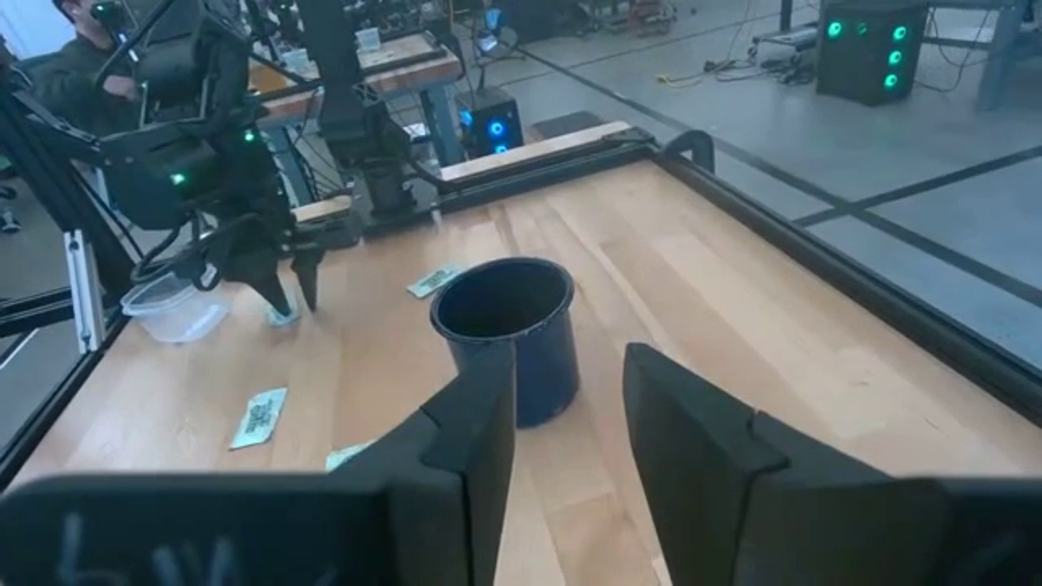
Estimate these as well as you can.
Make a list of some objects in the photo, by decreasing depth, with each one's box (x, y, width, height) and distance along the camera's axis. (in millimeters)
black computer tower: [817, 0, 111, 106]; 3046 mm
black computer tower: [456, 88, 68, 70]; 2834 mm
wooden workbench: [265, 34, 197, 83]; 1937 mm
clear plastic container: [122, 273, 108, 70]; 549 mm
wooden workbench: [18, 163, 1024, 423]; 533 mm
dark blue bucket: [430, 257, 150, 171]; 417 mm

